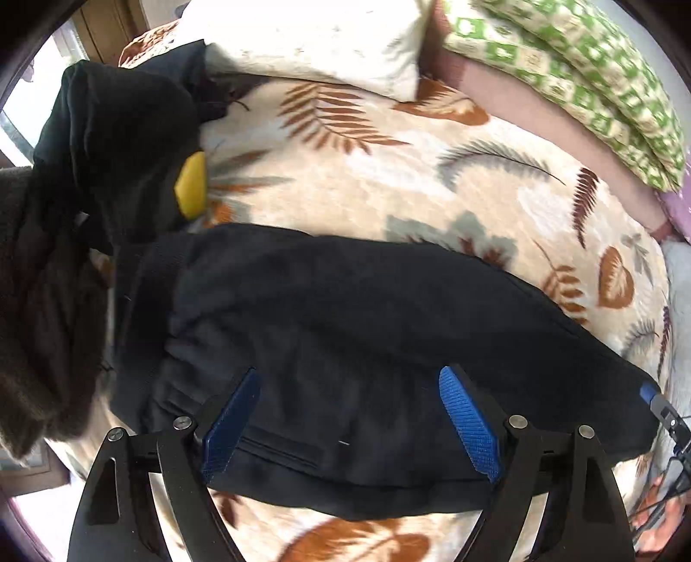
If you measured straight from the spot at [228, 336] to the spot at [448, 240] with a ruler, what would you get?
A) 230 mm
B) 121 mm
A)
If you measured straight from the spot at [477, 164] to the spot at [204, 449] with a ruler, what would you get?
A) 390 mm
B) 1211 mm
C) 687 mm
A)
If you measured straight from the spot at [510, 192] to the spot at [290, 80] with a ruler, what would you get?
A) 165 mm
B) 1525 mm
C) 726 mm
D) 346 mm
D)
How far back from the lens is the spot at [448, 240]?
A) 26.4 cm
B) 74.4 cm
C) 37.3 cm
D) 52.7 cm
A)
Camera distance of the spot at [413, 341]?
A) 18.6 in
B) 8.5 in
B)
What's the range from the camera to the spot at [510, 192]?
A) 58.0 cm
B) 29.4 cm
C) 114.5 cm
B)
